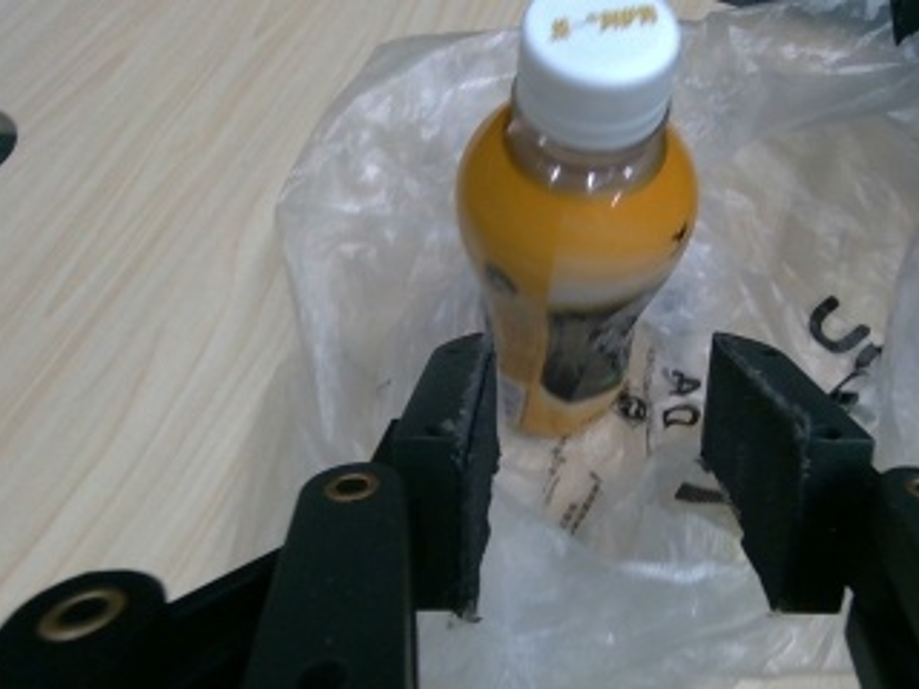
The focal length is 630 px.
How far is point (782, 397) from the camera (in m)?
0.081
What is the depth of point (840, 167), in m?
0.304
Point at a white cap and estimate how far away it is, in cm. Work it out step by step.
Location: (601, 44)
Edge pixels: (518, 76), (670, 76)
Span in pixels = 670 − 518 = 152 px
Physical span ≈ 2.8 cm
Distance = focal length × physical span / span in pixels = 630 × 2.8 / 152 = 11.6 cm
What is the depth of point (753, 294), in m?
0.280
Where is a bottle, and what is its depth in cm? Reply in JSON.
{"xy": [575, 182], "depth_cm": 12.9}
